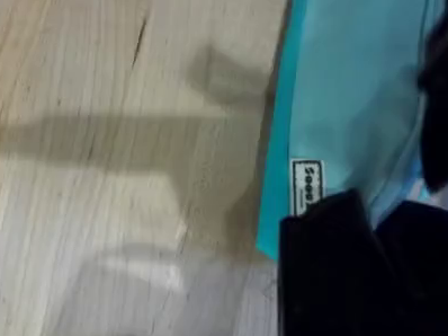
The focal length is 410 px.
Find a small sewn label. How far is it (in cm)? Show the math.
Location: (306, 188)
Endpoints: (290, 187), (323, 187)
Span in the image = 323 - 290 = 33 px
Real span ≈ 1.7 cm
Distance = focal length * real span / span in the image = 410 * 1.7 / 33 = 21.1 cm
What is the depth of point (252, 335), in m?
0.252
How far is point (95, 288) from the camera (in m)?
0.231
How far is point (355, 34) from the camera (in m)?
0.203
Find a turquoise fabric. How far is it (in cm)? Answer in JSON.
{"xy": [364, 87], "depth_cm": 19.8}
